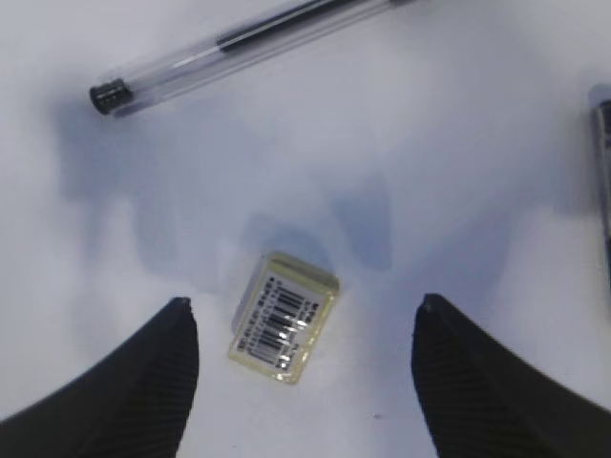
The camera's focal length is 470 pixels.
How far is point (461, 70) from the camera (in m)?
0.13
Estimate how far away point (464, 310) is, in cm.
14.1
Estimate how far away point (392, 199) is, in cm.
13.6
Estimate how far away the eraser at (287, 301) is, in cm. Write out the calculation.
Physical size ~ 3.3 cm
Edges: (257, 370), (306, 261)
Size in the image = sqrt((306 - 257)**2 + (370 - 261)**2) = 120 px
Distance = focal length * physical size / size in the image = 470 * 3.3 / 120 = 12.9 cm
